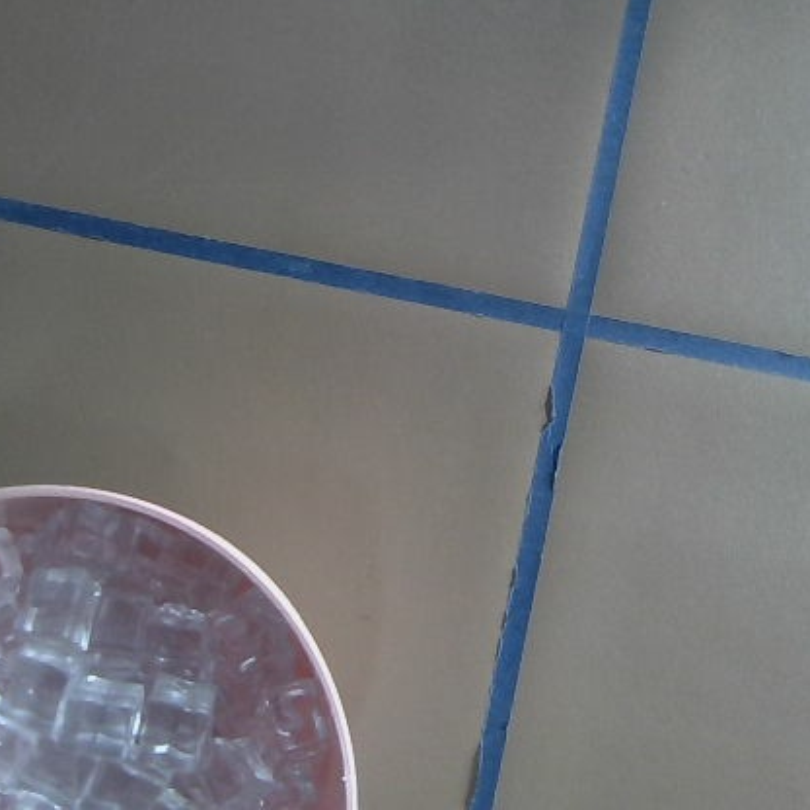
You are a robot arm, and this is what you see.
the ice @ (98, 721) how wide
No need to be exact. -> approx. 28 mm
